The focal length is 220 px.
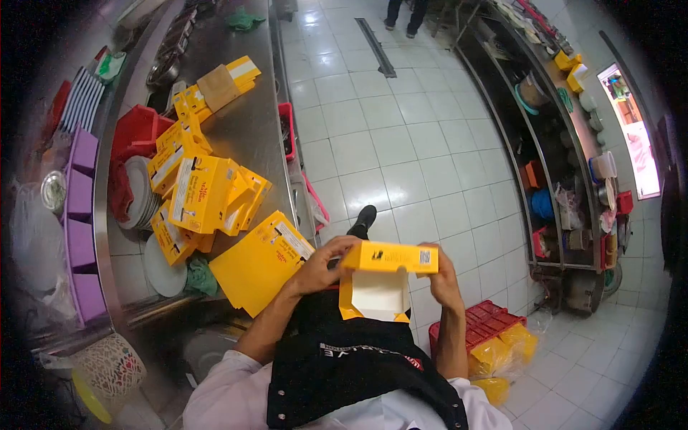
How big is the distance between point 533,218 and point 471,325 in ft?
3.492

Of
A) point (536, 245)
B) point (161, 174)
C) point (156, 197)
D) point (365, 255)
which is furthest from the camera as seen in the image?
point (536, 245)

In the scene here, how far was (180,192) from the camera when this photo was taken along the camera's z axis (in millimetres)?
362

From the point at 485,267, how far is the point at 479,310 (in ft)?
1.135

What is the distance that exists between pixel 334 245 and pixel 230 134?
583 mm

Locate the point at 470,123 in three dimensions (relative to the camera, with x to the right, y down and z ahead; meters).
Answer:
(1.071, -0.815, 1.509)

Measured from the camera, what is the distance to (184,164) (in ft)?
1.195

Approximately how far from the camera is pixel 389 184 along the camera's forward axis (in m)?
1.480

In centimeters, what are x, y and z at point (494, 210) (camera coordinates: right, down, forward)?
(122.4, -7.4, 147.6)

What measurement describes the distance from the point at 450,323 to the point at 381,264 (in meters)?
0.207

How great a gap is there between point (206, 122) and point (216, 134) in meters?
0.094

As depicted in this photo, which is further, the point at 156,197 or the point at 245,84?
the point at 245,84

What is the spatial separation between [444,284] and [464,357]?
0.616 ft

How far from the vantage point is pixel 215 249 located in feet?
1.999

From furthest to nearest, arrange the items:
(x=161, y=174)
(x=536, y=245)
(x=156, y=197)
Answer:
(x=536, y=245), (x=156, y=197), (x=161, y=174)

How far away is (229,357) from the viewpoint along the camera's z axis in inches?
12.11

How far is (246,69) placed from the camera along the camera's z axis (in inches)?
24.26

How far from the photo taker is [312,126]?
1479 mm

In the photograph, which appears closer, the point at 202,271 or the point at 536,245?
the point at 202,271

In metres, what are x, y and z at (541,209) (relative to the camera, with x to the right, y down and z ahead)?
(1.663, -0.085, 1.284)

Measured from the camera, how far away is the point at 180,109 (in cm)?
55.9

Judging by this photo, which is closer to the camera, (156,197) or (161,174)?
(161,174)

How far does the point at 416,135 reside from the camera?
4.929 ft
